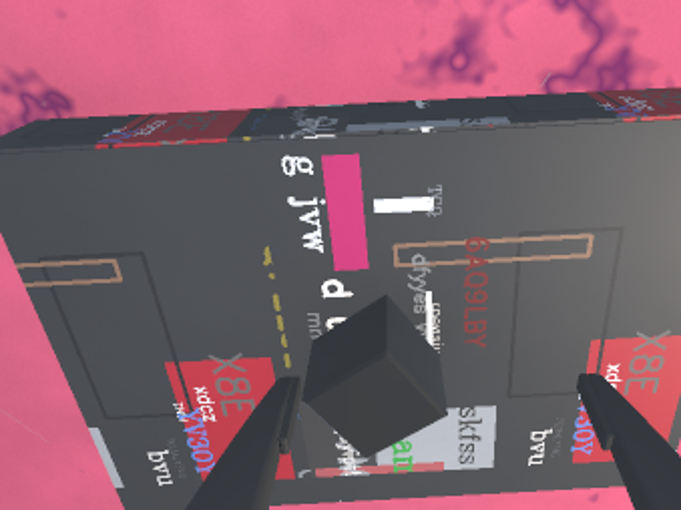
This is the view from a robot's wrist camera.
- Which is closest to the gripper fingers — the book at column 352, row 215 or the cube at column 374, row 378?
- The jaws are nearer to one of the book at column 352, row 215 and the cube at column 374, row 378, namely the cube.
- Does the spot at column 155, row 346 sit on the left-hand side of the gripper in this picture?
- Yes.
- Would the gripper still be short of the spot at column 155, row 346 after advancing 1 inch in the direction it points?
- Yes.
